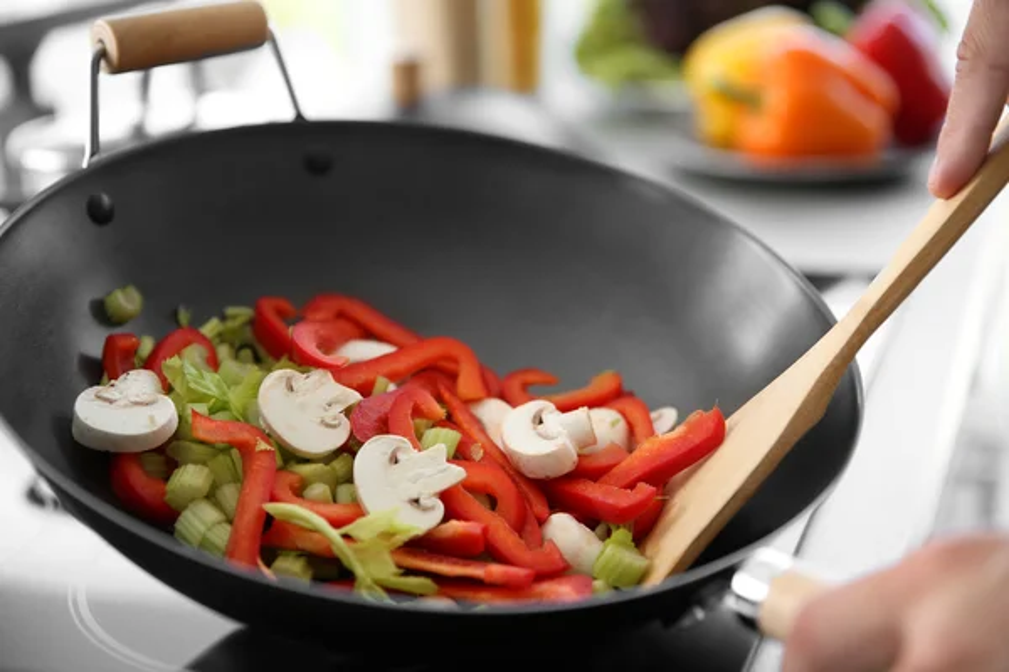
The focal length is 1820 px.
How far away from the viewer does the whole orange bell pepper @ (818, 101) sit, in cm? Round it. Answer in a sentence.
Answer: The distance between the lens and the whole orange bell pepper @ (818, 101) is 114 cm.
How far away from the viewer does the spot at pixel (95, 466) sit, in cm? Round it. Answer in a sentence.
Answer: The distance between the lens and the spot at pixel (95, 466) is 61 cm.
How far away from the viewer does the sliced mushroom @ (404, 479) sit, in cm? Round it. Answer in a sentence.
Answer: The distance between the lens and the sliced mushroom @ (404, 479) is 60 cm.
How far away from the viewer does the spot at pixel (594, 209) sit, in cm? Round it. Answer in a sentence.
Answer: The distance between the lens and the spot at pixel (594, 209) is 76 cm.
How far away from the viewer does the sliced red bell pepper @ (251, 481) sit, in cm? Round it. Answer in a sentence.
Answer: The distance between the lens and the sliced red bell pepper @ (251, 481) is 60 cm.
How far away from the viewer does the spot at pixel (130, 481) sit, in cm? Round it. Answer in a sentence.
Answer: The distance between the lens and the spot at pixel (130, 481) is 61 cm.
